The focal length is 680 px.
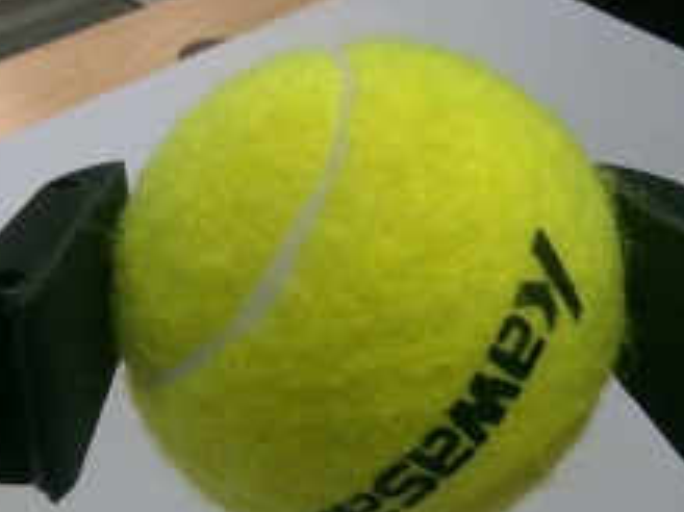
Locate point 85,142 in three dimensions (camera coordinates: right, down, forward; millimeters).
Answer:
(-140, -62, 364)

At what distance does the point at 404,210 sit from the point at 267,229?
15 mm

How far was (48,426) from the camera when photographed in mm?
77

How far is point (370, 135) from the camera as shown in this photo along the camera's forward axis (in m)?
0.075

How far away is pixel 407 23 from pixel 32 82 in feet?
0.853

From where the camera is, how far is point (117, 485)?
0.237m

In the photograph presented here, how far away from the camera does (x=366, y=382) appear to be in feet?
0.238

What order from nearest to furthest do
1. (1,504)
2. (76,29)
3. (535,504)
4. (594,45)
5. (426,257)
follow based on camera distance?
1. (426,257)
2. (1,504)
3. (535,504)
4. (594,45)
5. (76,29)

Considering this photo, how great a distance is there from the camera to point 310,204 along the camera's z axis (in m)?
0.073

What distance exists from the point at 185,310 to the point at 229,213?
1.3cm

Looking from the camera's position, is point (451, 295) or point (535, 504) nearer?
point (451, 295)

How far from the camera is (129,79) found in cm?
44.4

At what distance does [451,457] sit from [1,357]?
5.2cm

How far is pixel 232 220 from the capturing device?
0.075 meters

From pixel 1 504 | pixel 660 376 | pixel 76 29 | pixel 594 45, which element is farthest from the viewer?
pixel 76 29

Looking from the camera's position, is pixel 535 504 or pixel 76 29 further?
pixel 76 29

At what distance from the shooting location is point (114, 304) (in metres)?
0.092

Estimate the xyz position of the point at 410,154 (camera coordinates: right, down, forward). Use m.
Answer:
(0.007, -0.011, 0.074)

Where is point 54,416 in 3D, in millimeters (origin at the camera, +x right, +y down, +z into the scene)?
(-34, 19, 77)

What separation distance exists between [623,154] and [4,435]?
40.0 centimetres

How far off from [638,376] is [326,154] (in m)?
0.057

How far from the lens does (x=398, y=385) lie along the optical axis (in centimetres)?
7.3

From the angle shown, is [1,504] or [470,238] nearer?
[470,238]
